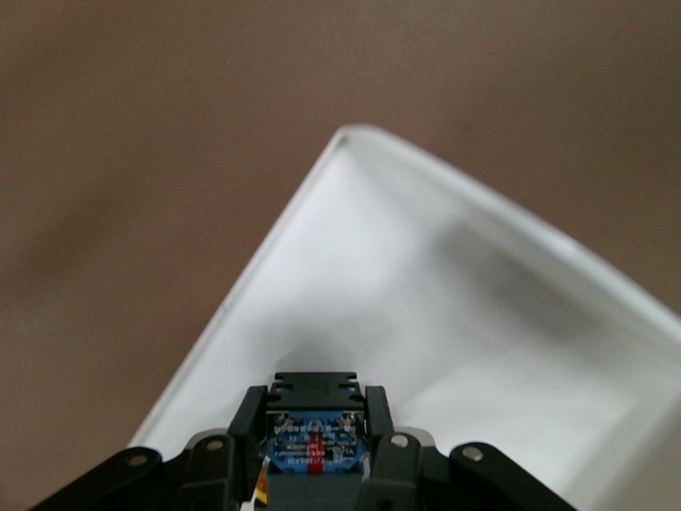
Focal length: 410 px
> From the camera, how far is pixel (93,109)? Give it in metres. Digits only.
0.333
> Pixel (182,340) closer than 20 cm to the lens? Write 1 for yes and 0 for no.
0
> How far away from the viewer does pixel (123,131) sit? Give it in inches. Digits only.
13.3
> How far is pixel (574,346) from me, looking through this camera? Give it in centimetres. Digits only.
17.9
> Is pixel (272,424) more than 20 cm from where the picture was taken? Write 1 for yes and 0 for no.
0
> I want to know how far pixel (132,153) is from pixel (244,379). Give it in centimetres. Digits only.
26.0
